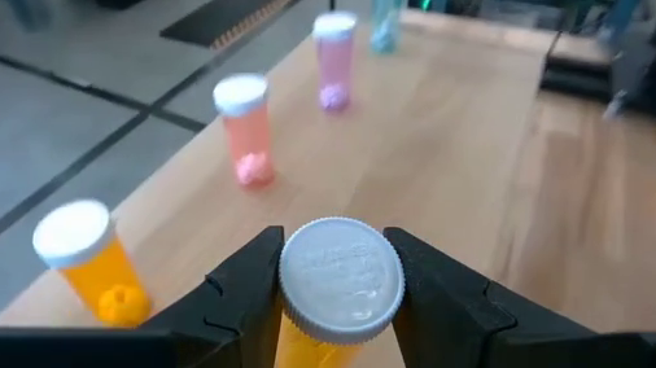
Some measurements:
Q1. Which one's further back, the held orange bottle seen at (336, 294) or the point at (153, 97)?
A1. The point at (153, 97) is the farther one.

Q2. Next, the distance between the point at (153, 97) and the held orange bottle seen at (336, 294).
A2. Roughly 2.174 m in a straight line.

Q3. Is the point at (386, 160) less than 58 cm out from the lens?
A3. Yes

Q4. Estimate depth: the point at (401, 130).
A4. 0.286 m, roughly.

